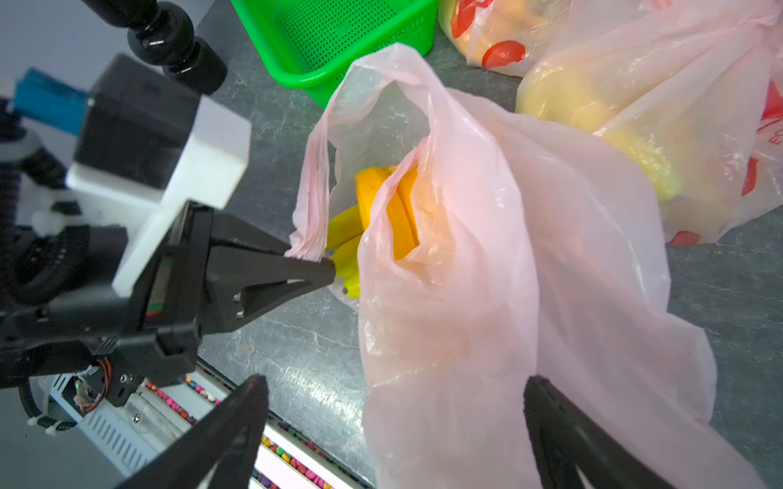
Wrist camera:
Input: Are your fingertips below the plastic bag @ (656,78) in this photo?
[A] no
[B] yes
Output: B
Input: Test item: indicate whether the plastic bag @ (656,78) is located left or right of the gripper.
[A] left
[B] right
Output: B
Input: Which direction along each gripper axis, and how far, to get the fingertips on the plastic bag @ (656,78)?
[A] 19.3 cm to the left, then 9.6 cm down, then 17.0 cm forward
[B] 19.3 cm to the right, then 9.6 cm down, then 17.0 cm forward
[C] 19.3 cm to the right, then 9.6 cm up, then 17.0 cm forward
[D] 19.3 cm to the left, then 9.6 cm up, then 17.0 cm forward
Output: C
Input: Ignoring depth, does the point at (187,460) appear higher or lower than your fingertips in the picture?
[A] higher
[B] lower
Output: B
